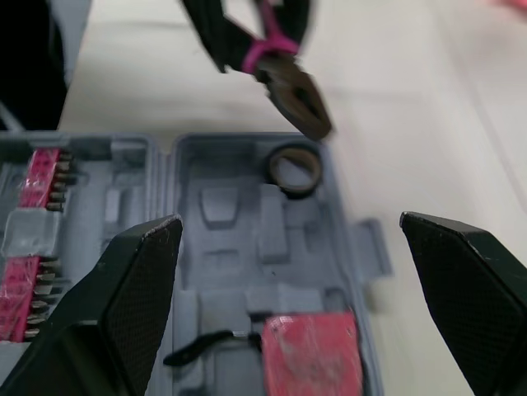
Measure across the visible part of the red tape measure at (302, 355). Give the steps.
Actual span ≈ 5.7 cm
Edge pixels: (263, 358), (359, 352)
Span in pixels = sqrt((359 - 263)^2 + (358 - 352)^2) = 96 px
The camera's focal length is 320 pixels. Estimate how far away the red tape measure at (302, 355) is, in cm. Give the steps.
Depth = focal length * actual span / span in pixels = 320 * 5.7 / 96 = 19.0 cm
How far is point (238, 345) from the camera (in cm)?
19.1
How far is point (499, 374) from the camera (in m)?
0.062
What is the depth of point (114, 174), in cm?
23.0
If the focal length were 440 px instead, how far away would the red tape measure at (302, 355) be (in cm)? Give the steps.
Depth = focal length * actual span / span in pixels = 440 * 5.7 / 96 = 26.1 cm
